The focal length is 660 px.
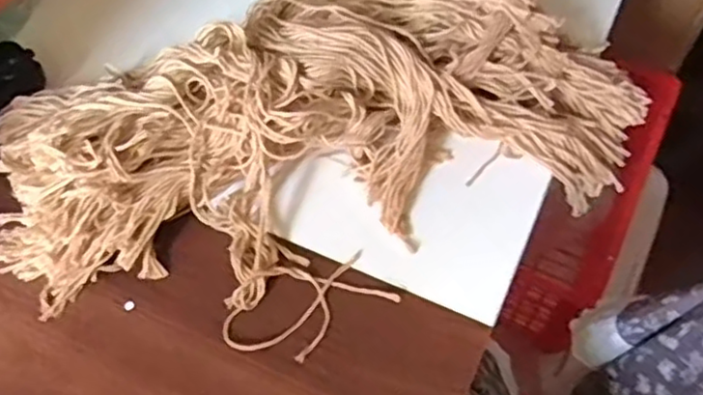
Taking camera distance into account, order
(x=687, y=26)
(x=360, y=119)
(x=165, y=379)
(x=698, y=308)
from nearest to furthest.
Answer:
(x=165, y=379) < (x=360, y=119) < (x=698, y=308) < (x=687, y=26)

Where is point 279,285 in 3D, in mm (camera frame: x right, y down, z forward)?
(-42, 51, 381)

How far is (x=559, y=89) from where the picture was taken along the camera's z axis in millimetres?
445

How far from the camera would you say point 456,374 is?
35.2 cm

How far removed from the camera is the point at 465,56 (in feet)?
1.389

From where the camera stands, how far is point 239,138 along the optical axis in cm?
39.5

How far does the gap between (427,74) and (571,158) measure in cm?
10.9

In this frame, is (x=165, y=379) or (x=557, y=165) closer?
(x=165, y=379)

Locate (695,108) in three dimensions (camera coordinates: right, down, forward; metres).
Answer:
(0.919, -0.237, 1.854)

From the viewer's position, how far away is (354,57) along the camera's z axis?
0.405 m

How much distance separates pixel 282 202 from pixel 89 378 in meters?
0.154

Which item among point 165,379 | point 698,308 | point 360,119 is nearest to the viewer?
point 165,379

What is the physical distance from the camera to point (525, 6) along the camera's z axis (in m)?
0.428

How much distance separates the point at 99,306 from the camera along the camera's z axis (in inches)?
14.66

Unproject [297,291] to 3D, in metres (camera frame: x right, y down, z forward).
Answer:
(-0.031, 0.054, 0.379)

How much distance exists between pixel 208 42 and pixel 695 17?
641 mm

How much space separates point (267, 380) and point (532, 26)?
28.5 cm

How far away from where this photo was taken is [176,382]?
34.5cm

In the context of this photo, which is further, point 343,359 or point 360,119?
point 360,119

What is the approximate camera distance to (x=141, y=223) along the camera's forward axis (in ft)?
1.219

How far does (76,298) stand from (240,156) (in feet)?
0.416

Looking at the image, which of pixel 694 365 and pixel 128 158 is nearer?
pixel 128 158

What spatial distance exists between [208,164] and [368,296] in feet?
0.402
